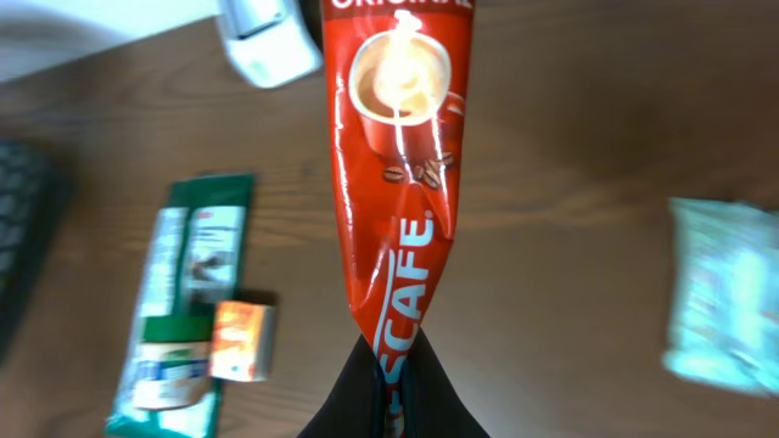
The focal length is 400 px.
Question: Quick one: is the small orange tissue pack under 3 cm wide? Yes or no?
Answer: no

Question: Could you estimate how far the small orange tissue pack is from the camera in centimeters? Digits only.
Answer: 39.0

